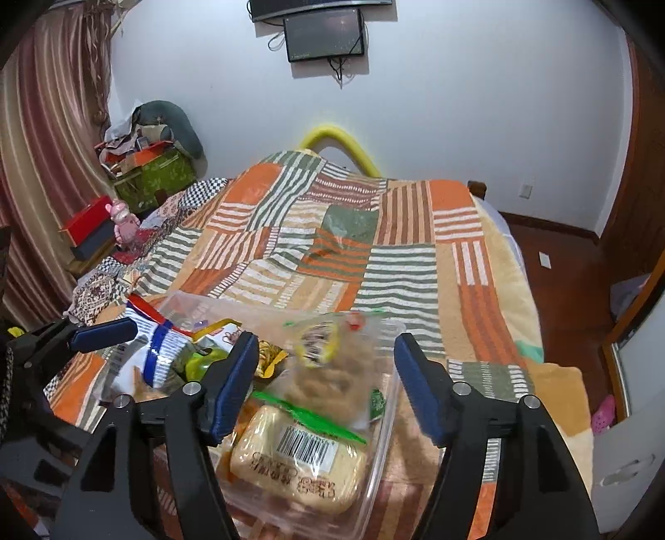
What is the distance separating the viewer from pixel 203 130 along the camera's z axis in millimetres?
1378

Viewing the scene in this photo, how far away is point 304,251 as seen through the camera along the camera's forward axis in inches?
18.48

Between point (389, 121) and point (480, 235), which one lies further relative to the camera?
point (389, 121)

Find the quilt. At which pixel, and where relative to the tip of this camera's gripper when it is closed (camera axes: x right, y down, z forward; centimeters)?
(374, 266), offset (8.6, -5.4, 32.1)

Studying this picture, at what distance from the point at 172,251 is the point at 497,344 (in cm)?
65.9

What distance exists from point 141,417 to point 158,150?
1.75 metres

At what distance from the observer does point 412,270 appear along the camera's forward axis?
41.8cm

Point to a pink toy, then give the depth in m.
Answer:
(124, 229), 0.835 m

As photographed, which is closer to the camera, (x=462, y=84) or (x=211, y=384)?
(x=211, y=384)

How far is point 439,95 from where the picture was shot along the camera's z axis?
1.00 meters

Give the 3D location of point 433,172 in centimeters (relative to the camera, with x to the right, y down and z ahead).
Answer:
(63.7, -60.8, 133.0)

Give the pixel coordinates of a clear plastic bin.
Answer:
(386, 415)

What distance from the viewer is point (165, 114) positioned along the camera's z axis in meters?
1.17

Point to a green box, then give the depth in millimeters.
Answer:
(158, 175), 1255 millimeters

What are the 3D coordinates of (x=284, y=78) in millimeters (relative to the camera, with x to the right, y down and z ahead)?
(-223, -1093, 1103)

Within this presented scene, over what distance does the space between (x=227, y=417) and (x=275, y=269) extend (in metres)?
0.38

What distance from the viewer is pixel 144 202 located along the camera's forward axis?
1.29m

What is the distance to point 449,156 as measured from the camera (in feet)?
4.05

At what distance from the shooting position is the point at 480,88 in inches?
35.17

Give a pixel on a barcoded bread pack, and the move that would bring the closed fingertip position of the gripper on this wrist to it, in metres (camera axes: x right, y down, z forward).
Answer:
(299, 461), offset (-0.015, 0.068, -0.012)

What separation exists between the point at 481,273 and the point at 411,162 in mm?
1178

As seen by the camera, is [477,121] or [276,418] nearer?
[276,418]

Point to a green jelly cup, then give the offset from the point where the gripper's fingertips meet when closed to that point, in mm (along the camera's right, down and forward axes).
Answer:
(199, 361), offset (-98, 30, 46)
